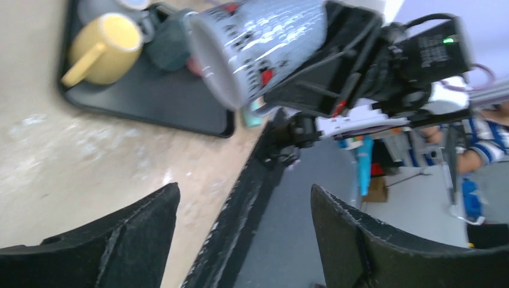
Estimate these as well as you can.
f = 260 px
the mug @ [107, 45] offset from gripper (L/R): left by 19.6 cm
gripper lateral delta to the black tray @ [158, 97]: left by 18.3 cm
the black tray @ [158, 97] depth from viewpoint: 49.3 cm
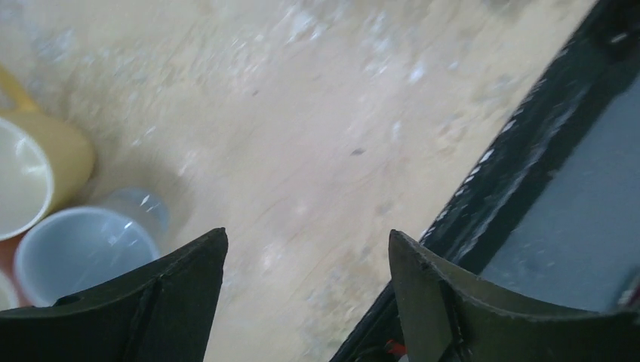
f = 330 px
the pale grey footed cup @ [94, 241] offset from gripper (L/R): left by 17.5 cm
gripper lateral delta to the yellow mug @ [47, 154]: left by 16.6 cm
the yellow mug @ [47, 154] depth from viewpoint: 20.2 cm
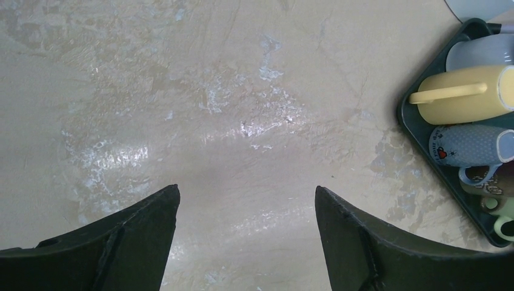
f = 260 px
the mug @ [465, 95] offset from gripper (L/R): right by 27.4 cm
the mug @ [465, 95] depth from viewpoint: 33.5 cm
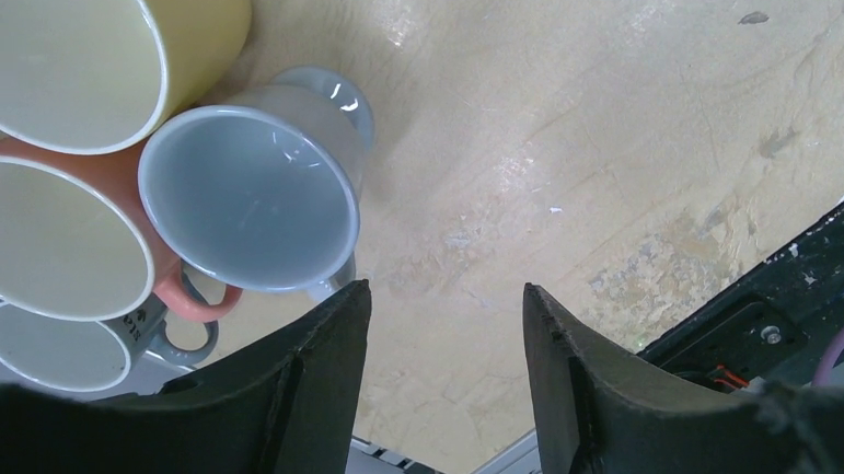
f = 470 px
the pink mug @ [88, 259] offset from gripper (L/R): left by 16.9 cm
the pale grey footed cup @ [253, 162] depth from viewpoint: 21.6 cm
